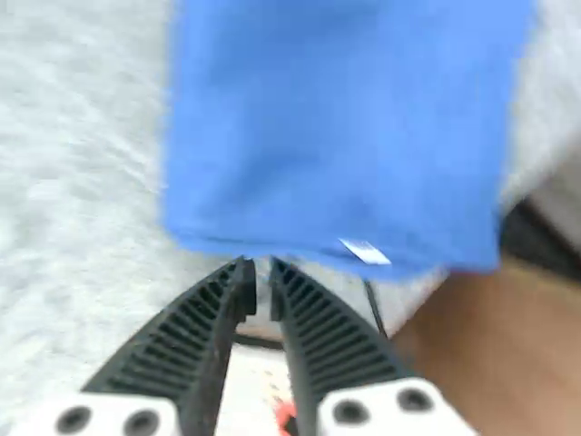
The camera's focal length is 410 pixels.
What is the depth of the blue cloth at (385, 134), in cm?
24.2
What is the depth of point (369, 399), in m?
0.077
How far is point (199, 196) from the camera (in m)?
0.239
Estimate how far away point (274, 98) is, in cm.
23.0
